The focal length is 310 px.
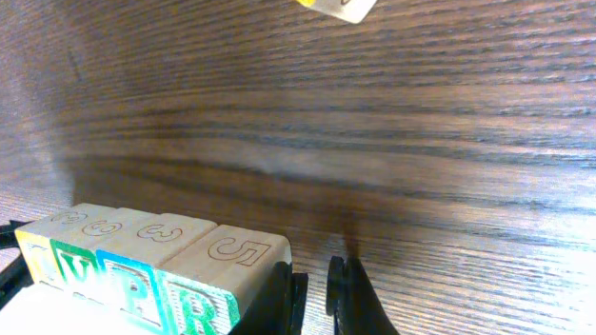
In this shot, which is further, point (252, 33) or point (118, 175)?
point (118, 175)

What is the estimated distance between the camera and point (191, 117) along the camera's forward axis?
0.109 metres

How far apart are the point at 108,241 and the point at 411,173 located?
0.108 meters

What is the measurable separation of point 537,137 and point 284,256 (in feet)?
0.253

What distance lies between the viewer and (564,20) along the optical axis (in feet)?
0.198

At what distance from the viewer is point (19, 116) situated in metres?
0.160

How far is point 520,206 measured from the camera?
2.87 inches

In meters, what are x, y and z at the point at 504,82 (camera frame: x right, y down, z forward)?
(0.045, -0.019, 0.067)

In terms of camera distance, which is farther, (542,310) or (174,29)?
(174,29)

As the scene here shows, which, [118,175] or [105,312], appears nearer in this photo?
[105,312]

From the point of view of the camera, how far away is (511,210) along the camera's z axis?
0.074 meters

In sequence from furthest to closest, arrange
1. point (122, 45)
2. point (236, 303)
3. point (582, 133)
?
point (122, 45) → point (236, 303) → point (582, 133)

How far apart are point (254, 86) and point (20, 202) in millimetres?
191

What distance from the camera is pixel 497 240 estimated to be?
0.077 m

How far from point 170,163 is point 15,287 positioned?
10.5 cm

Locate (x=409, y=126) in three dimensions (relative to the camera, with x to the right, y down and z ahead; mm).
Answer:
(28, -11, 78)

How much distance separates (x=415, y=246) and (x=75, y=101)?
150mm

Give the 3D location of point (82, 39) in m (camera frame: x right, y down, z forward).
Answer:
(-0.087, -0.052, 0.123)

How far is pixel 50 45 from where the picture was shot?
0.434 ft

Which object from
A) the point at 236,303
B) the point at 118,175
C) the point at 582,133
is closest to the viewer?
the point at 582,133

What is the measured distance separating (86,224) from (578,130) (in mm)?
165

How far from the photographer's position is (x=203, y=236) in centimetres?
11.0

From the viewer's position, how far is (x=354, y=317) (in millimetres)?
60
